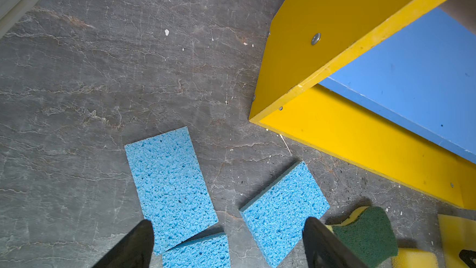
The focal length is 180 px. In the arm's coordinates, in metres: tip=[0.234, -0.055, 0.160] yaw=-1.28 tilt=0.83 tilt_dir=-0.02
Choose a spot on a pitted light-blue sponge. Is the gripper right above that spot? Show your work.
Pitted light-blue sponge: pixel (172, 192)
Spot straight below the gripper: (193, 208)
Gap right in the image: about -0.025 m
Gap up in the image: about 0.018 m
Image right, in the arm's axes = (cos(yaw), sin(yaw)) = (cos(-1.28), sin(-1.28)) = (0.287, -0.958)
Image up, in the arm's axes = (-sin(yaw), cos(yaw)) = (0.958, 0.287)
Move = gap right * image right + gap up * image up = -0.025 * (0.287, -0.958) + 0.018 * (0.958, 0.287) = (0.010, 0.029) m
Target = tip + move = (0.234, -0.055) + (0.010, 0.029) = (0.244, -0.026) m
Length of the move = sqrt(0.010^2 + 0.029^2) = 0.031 m
Lined up (within 0.02 m)? 0.031 >= 0.02, so no
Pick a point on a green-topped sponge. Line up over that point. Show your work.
Green-topped sponge: pixel (365, 232)
Spot straight below the gripper: (193, 208)
Gap right in the image: about 0.258 m
Gap up in the image: about -0.037 m
Image right, in the arm's axes = (cos(yaw), sin(yaw)) = (cos(-1.28), sin(-1.28)) = (0.287, -0.958)
Image up, in the arm's axes = (-sin(yaw), cos(yaw)) = (0.958, 0.287)
Move = gap right * image right + gap up * image up = 0.258 * (0.287, -0.958) + (-0.037) * (0.958, 0.287) = (0.039, -0.258) m
Target = tip + move = (0.234, -0.055) + (0.039, -0.258) = (0.273, -0.313) m
Length of the move = sqrt(0.039^2 + (-0.258)^2) = 0.261 m
Lined up to begin with (within 0.02 m)? 0.261 >= 0.02, so no
